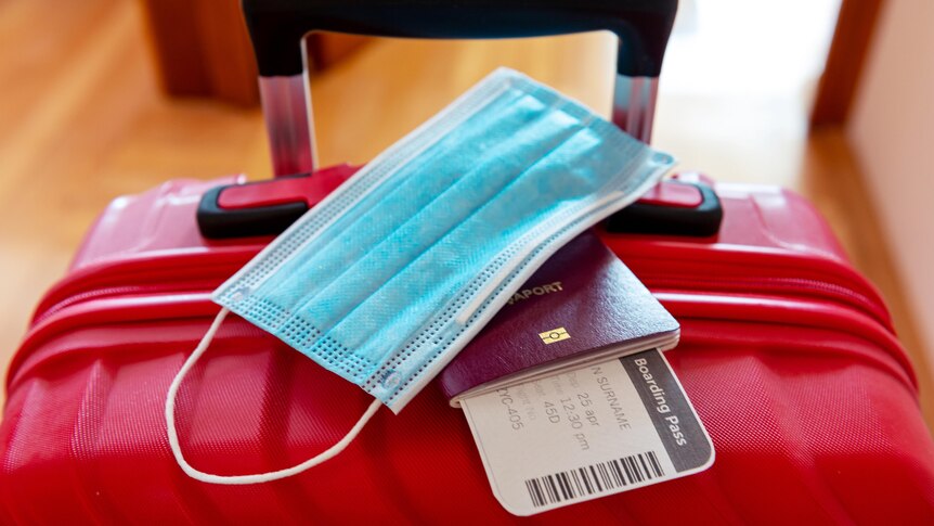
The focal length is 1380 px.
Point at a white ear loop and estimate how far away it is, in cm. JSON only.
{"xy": [255, 476], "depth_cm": 50.8}
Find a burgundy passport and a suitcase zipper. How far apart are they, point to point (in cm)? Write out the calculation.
Burgundy passport: pixel (562, 322), depth ≈ 52.9 cm
Suitcase zipper: pixel (676, 305), depth ≈ 55.8 cm
Gap in the image plane ≈ 4.8 cm
Depth gap = 55.8 - 52.9 = 2.9 cm
Total distance = √(gap in the image plane² + depth gap²) = √(4.8² + 2.9²) = 5.6 cm
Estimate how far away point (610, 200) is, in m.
0.583
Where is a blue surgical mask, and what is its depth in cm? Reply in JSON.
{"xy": [436, 234], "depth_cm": 56.8}
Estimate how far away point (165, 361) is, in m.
0.548
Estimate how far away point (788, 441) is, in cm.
51.6
